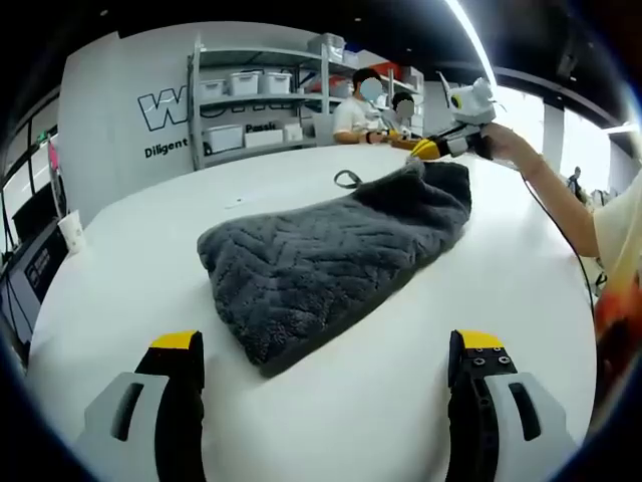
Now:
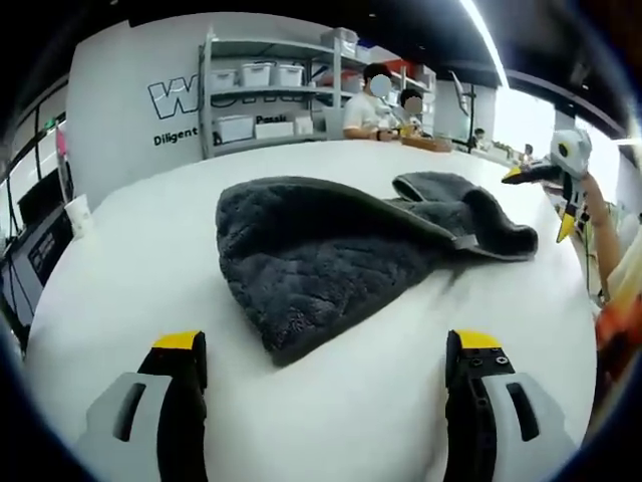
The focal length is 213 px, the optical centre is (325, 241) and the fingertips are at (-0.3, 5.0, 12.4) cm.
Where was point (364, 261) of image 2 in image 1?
[341, 269]
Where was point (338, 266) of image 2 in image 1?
[315, 277]
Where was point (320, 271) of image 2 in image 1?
[298, 283]
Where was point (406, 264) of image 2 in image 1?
[388, 265]
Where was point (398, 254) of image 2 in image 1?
[377, 257]
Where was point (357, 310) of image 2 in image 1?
[340, 318]
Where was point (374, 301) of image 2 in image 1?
[358, 307]
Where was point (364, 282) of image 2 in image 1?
[343, 289]
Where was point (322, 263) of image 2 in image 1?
[299, 275]
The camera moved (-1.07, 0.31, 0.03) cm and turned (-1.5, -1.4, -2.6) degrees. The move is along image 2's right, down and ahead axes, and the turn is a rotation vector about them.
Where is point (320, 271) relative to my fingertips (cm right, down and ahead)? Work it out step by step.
Match in image 1: (298, 283)
Lens distortion: too large to triangulate
Depth: about 14.0 cm
Right of the camera = (x - centre x) * depth / focal length = (320 - 325) * 14.0 / 213 = -0.3 cm
Down from the camera = (y - centre y) * depth / focal length = (271 - 241) * 14.0 / 213 = 2.0 cm
From the fingertips = (right, down, depth) - fingertips = (-0.3, 2.0, 14.0) - (-0.3, 5.0, 12.4) = (0.0, -3.0, 1.6) cm
Between the fingers? no
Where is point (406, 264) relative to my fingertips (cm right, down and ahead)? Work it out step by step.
Match in image 1: (388, 265)
Lens distortion: too large to triangulate
Depth: about 16.5 cm
Right of the camera: about 6.7 cm
Down from the camera: about 1.9 cm
From the fingertips = (right, down, depth) - fingertips = (6.7, 1.9, 16.5) - (-0.3, 5.0, 12.4) = (7.0, -3.1, 4.1) cm
Between the fingers? no
